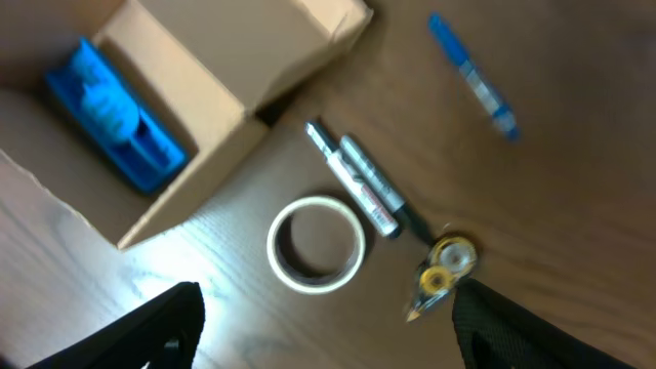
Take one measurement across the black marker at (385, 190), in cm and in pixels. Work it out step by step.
Physical size ≈ 13.6 cm
Opposite edges: (341, 140), (433, 245)
Size in pixels = sqrt((433 - 341)^2 + (245 - 140)^2) = 140 px
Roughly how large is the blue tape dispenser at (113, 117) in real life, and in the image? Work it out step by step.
Physical size ≈ 14.8 cm
Opposite edges: (67, 63), (167, 179)
Size in pixels = sqrt((167 - 67)^2 + (179 - 63)^2) = 153 px
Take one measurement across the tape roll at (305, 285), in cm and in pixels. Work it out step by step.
Physical size ≈ 9.1 cm
Opposite edges: (282, 210), (350, 279)
Size in pixels = sqrt((350 - 282)^2 + (279 - 210)^2) = 97 px
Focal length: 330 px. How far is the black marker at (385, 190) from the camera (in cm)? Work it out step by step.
Depth = focal length * physical size / size in pixels = 330 * 13.6 / 140 = 32.1 cm
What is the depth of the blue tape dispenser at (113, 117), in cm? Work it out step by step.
Depth = focal length * physical size / size in pixels = 330 * 14.8 / 153 = 31.9 cm
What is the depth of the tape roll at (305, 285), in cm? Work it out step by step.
Depth = focal length * physical size / size in pixels = 330 * 9.1 / 97 = 31.0 cm
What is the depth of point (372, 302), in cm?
33.5
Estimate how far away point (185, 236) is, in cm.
33.4
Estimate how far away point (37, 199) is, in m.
0.334
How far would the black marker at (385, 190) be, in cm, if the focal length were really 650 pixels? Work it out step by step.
Depth = focal length * physical size / size in pixels = 650 * 13.6 / 140 = 63.1 cm
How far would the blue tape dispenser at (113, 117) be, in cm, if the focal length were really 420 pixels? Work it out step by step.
Depth = focal length * physical size / size in pixels = 420 * 14.8 / 153 = 40.6 cm
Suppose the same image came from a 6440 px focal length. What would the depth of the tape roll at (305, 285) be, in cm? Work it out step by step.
Depth = focal length * physical size / size in pixels = 6440 * 9.1 / 97 = 604.2 cm
